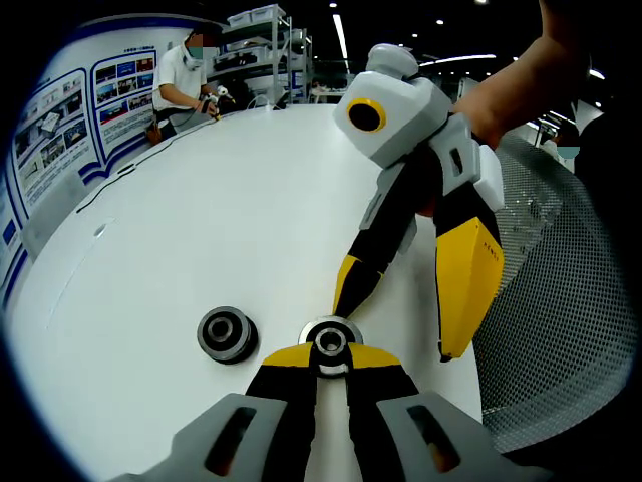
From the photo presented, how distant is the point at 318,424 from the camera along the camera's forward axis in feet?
0.32

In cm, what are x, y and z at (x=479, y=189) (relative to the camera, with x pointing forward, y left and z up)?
(6.9, -6.5, 2.4)

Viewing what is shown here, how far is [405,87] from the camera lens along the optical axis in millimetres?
95

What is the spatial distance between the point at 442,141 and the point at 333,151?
0.37 metres

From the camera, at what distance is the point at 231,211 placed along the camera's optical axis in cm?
26.4

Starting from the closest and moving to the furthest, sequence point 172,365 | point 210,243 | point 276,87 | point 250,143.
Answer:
point 172,365 < point 210,243 < point 250,143 < point 276,87

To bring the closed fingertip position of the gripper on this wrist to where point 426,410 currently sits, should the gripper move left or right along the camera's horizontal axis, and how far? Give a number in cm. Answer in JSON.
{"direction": "right", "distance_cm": 2.9}

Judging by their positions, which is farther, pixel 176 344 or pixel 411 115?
pixel 176 344

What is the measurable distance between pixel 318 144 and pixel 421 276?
0.42 m

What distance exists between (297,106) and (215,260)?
1.41 metres

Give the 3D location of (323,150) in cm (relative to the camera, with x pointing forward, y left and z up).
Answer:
(44.4, 0.4, 21.7)

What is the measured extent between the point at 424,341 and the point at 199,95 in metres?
1.63

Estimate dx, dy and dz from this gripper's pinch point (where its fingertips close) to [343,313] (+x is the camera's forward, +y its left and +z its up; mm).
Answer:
(32, -10, 10)

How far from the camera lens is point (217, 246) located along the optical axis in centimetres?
21.4

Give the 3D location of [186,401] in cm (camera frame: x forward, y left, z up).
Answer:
(9.7, 10.1, -11.2)

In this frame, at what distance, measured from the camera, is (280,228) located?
237mm

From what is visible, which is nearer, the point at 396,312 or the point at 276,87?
the point at 396,312

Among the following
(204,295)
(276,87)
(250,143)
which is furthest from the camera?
(276,87)

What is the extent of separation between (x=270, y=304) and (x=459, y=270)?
0.471 ft

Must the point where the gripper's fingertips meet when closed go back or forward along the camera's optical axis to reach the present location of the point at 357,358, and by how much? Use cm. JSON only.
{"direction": "back", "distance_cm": 2.3}

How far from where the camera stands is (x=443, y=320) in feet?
0.20

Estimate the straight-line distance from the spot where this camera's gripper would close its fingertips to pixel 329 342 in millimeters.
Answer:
19

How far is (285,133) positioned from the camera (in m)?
0.59

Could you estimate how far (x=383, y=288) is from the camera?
0.18m

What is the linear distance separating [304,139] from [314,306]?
493 millimetres

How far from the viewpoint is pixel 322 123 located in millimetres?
707
